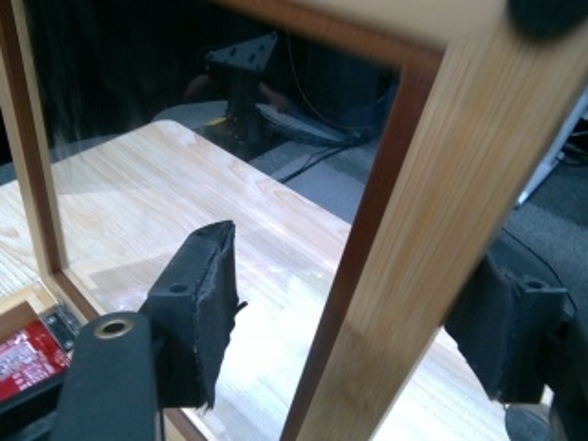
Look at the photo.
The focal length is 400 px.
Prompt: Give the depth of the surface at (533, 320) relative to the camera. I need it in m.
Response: 0.07

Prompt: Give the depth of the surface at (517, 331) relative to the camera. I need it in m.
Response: 0.07

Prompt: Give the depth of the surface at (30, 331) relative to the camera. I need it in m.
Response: 0.26

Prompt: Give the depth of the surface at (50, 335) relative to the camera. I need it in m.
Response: 0.26

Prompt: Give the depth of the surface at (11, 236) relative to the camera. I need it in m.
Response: 0.39

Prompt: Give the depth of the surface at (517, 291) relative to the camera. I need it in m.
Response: 0.07

